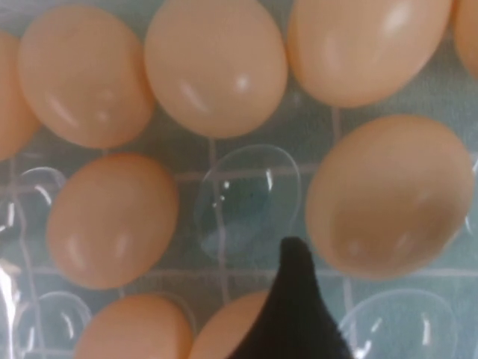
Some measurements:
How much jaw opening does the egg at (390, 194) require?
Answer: Approximately 4.2 centimeters.
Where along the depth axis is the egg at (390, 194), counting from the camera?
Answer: Somewhere near 12.5 centimeters.
